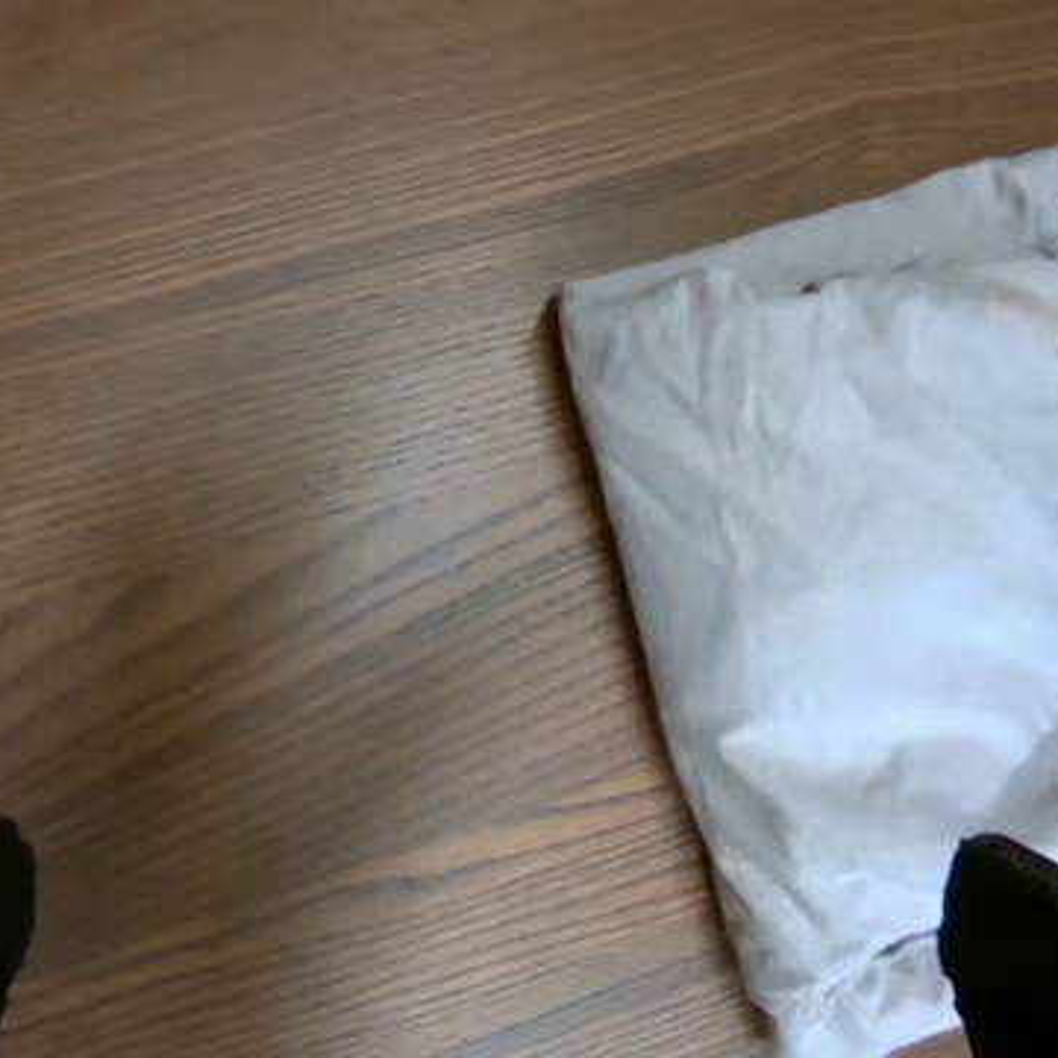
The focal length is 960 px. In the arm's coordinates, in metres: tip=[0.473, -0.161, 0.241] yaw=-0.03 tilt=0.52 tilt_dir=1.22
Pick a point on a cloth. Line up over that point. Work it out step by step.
Cloth: at (983, 483)
Going straight down, the gripper lands at: (366, 650)
Offset right in the picture ≈ 0.199 m
Offset up in the picture ≈ 0.059 m
Picture right, in the arm's axes = (cos(yaw), sin(yaw)) = (cos(-0.03), sin(-0.03)) = (1.000, -0.030)
Picture up, in the arm's axes = (-sin(yaw), cos(yaw)) = (0.030, 1.000)
Move = offset right × picture right + offset up × picture up = 0.199 × (1.000, -0.030) + 0.059 × (0.030, 1.000) = (0.201, 0.053) m
Target = tip + move = (0.473, -0.161) + (0.201, 0.053) = (0.674, -0.108) m
Distance to move = √(0.201² + 0.053²) = 0.208 m
Lined up to begin with (within 0.02 m)? 0.208 ≥ 0.02, so no
